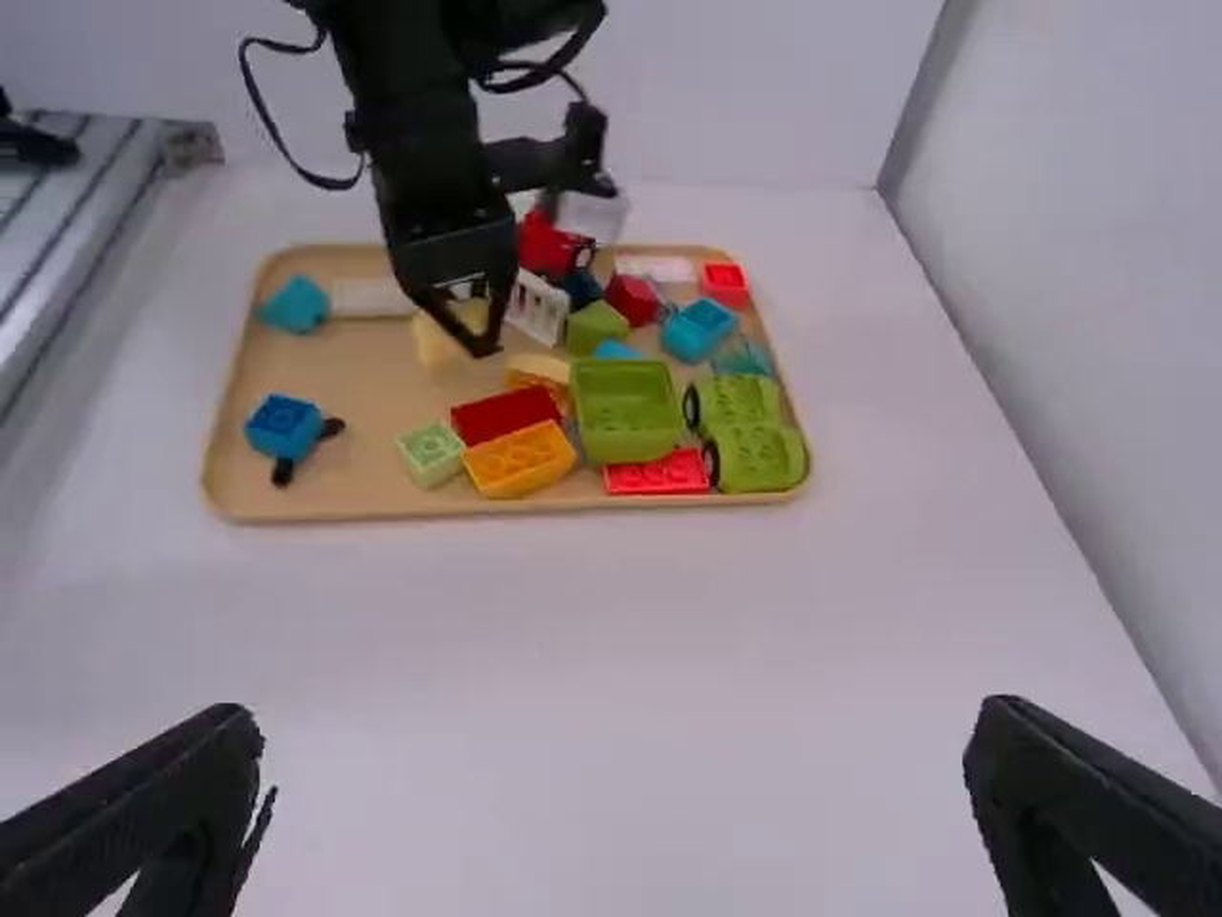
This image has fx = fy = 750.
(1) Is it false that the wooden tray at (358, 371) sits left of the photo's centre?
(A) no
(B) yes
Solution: A
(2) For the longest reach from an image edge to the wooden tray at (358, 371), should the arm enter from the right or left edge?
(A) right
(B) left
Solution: A
